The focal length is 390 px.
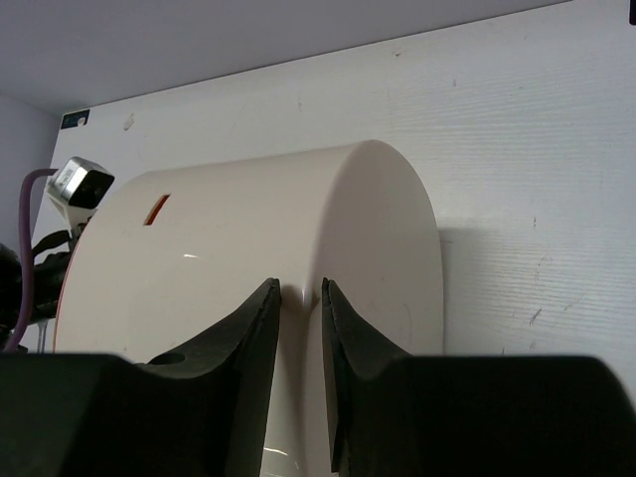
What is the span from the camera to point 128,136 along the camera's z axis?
68.8 cm

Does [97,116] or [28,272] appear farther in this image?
[97,116]

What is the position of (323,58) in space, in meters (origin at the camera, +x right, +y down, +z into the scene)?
(0.006, -0.234, 0.486)

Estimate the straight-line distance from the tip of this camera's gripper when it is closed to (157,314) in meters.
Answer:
0.078

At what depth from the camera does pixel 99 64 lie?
24.00 inches

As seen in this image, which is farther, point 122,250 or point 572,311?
point 572,311

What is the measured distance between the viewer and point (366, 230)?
0.640 ft

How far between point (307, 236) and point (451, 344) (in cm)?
24.1

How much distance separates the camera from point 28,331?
2.437 ft

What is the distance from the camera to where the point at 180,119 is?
0.617 metres

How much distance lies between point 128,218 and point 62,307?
2.39 inches

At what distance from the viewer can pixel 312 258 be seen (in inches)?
6.15

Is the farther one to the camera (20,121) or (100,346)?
(20,121)

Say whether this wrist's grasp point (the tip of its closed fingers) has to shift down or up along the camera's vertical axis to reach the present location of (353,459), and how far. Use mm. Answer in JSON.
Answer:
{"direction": "down", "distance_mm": 24}

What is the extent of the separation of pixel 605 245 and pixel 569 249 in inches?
0.94

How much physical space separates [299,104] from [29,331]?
26.83 inches

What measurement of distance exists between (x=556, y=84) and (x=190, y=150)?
47.6cm

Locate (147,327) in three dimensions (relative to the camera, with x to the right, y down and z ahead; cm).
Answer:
(-8.1, 3.9, 18.3)

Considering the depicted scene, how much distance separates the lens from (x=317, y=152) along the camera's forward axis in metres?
0.204

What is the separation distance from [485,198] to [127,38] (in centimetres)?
51.0

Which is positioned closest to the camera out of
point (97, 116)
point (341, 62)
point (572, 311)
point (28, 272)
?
point (572, 311)

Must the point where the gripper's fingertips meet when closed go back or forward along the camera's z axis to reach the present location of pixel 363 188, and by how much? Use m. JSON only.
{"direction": "forward", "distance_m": 0.043}

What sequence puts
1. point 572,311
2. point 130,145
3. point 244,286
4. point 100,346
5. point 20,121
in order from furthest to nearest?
point 20,121 → point 130,145 → point 572,311 → point 100,346 → point 244,286

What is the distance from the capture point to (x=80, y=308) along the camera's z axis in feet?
0.674

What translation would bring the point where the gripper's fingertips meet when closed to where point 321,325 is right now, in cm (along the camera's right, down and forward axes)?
(0.7, 1.5, 0.2)

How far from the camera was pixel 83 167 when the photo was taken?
0.358 meters

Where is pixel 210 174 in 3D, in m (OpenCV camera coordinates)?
(-0.062, -0.040, 0.223)
